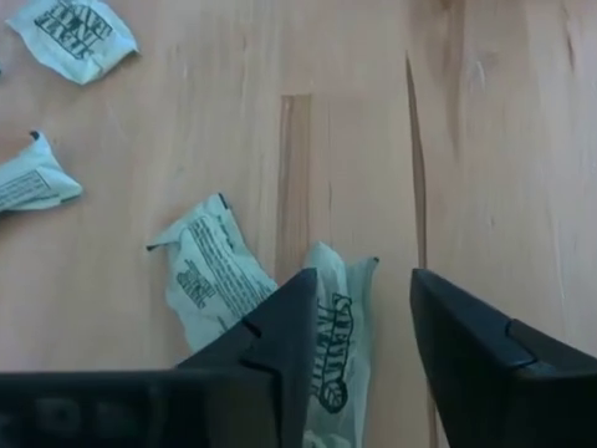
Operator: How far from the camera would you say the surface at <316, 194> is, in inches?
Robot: Somewhere near 5.0 inches.
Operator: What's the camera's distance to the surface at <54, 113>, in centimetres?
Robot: I'd estimate 15.2 centimetres.
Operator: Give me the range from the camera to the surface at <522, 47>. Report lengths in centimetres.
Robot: 13.1 centimetres or so.
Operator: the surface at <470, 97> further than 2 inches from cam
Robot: Yep.
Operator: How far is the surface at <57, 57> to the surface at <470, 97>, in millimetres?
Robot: Looks like 147 millimetres.
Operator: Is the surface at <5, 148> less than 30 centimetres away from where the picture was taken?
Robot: Yep.
